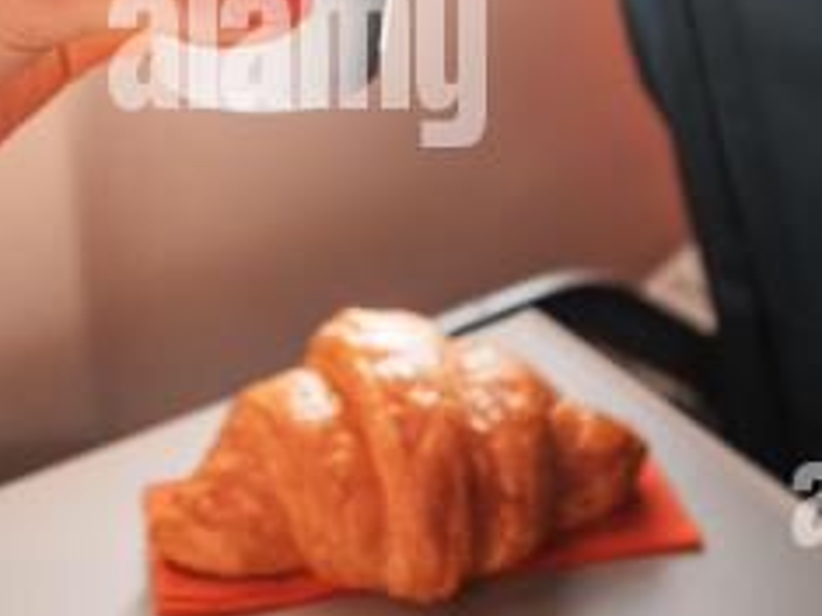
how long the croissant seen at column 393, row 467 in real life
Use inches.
5.1 inches

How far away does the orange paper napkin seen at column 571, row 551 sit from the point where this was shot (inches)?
29.3 inches

